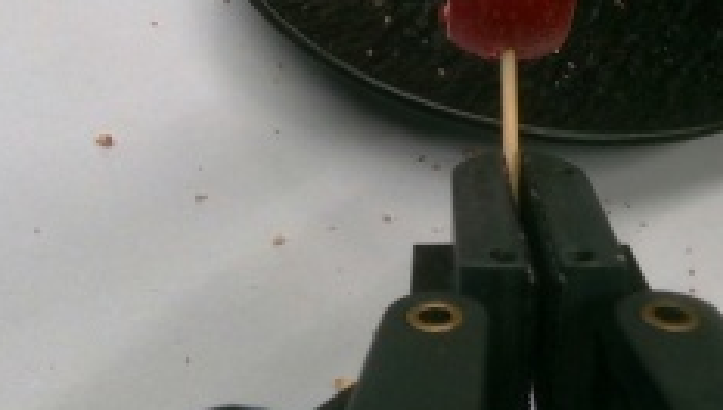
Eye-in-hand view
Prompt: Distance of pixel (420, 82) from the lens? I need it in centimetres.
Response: 17.2 cm

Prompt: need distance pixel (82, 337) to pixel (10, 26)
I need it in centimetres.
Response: 10.9 cm

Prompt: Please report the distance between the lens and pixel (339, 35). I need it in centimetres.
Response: 18.3 cm

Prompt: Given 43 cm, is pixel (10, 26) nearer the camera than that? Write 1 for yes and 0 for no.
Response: 1

